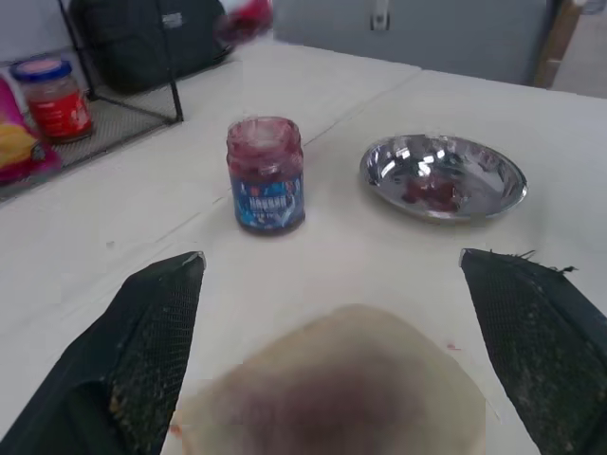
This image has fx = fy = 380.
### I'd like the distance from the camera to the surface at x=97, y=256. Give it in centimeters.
Looks like 28.4 cm.

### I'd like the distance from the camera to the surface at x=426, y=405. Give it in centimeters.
Looks like 18.1 cm.

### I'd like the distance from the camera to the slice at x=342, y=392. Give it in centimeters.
Looks like 18.6 cm.

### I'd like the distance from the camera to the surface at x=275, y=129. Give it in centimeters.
Looks like 27.2 cm.

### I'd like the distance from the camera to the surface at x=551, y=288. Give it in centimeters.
Looks like 7.1 cm.

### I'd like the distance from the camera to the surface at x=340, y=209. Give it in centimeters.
Looks like 32.6 cm.

